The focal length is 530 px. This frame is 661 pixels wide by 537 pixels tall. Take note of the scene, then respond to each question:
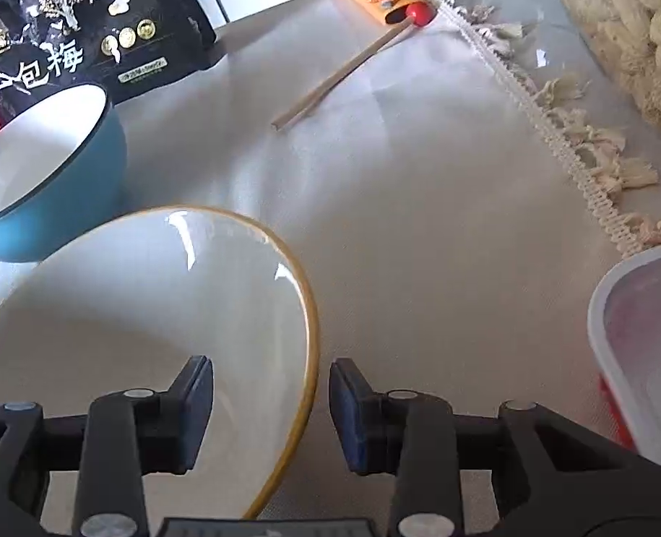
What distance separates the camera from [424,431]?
3.27 inches

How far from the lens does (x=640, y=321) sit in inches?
7.23

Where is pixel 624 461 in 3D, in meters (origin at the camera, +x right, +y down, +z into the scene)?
(0.046, 0.030, 0.071)

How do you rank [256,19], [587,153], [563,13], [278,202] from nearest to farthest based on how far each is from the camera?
[587,153]
[278,202]
[563,13]
[256,19]

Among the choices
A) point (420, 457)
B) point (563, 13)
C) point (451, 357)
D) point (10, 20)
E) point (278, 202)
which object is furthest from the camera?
point (10, 20)

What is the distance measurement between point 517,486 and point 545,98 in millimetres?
265

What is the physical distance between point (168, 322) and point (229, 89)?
11.13 inches

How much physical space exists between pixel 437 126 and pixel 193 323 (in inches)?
7.62

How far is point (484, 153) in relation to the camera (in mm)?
271

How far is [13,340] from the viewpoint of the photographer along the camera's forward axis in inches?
6.79

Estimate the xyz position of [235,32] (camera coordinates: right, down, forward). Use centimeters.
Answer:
(-8.8, -22.7, 47.9)

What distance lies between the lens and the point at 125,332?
0.173m

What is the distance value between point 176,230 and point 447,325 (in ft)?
0.372

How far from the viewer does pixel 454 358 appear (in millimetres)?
206

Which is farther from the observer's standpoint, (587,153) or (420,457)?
(587,153)

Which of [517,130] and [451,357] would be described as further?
[517,130]

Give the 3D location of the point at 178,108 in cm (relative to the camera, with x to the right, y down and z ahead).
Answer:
(-12.2, -13.0, 41.0)

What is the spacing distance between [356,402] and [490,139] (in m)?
0.216

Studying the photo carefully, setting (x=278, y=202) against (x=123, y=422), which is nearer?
(x=123, y=422)

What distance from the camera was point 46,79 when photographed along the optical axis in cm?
42.8

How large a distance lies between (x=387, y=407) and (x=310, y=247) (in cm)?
17.5

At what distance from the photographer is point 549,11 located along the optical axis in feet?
1.141

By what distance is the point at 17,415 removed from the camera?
7.8cm
